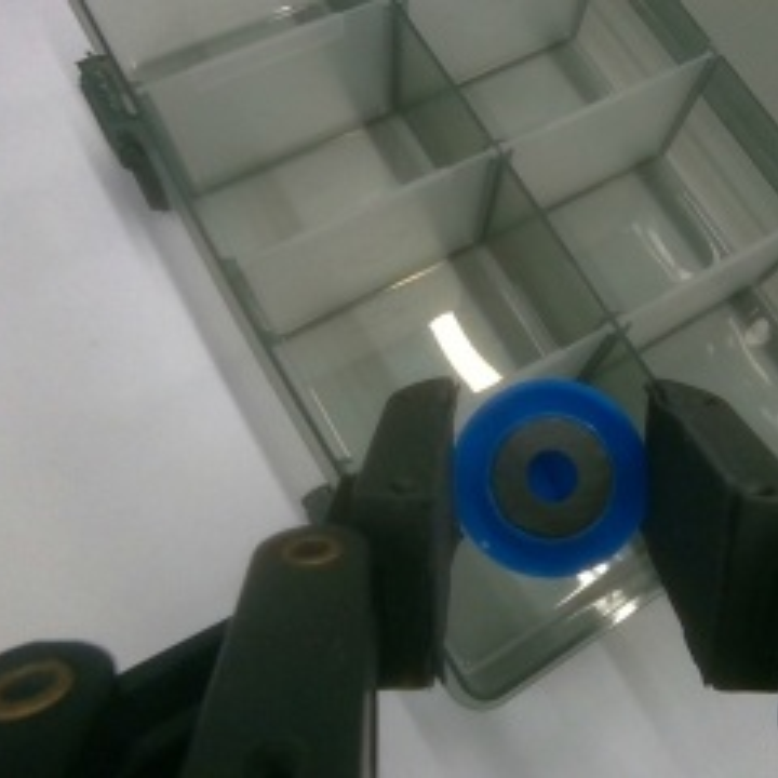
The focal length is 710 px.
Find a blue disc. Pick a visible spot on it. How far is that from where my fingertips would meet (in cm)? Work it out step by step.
Where the fingertips would meet: pixel (540, 430), depth ≈ 11.2 cm
Blue disc: pixel (549, 406), depth ≈ 8.9 cm
Forward = object depth - fingertip depth = 8.9 - 11.2 = -2.3 cm
Right of the fingertips ≈ -0.1 cm
Down from the fingertips ≈ -0.4 cm
Distance = √(forward² + right² + down²) = √((-2.3)² + (-0.1)² + (-0.4)²) = 2.3 cm
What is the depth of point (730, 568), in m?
0.069
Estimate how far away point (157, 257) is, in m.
0.184
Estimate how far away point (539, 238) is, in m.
0.160
